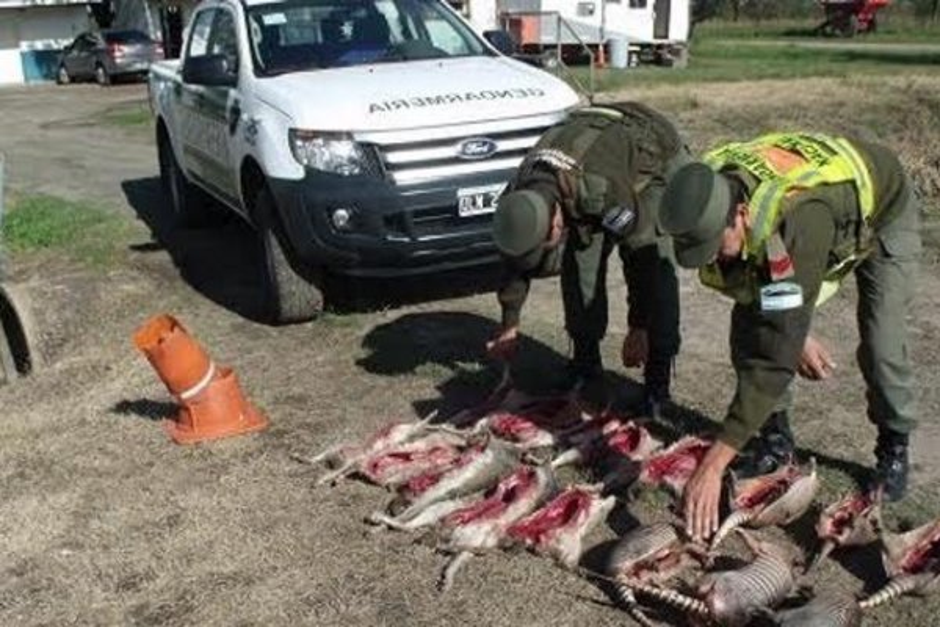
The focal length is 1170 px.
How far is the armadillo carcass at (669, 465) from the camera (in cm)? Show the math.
Endpoints: (639, 481), (710, 442)
True span ≈ 31.0 cm
Span in the image = √((710 - 639)² + (481 - 442)²) = 81 px
Depth = focal length × true span / span in the image = 1170 × 31.0 / 81 = 447.8 cm
